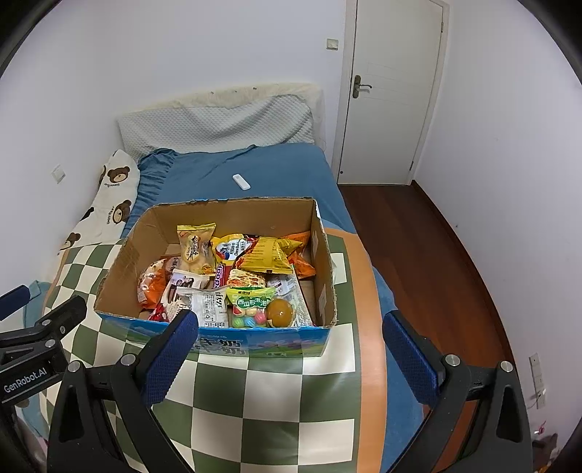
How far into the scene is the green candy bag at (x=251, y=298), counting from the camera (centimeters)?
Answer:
30.1
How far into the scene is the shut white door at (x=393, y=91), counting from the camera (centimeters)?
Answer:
127.0
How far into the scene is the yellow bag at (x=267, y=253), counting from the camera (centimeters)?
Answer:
32.8
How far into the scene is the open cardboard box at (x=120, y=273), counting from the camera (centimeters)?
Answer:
28.4
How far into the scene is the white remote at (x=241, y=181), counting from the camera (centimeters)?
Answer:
116.2
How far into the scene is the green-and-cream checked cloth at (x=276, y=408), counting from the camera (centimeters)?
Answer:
24.0
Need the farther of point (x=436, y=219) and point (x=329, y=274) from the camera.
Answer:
point (x=436, y=219)
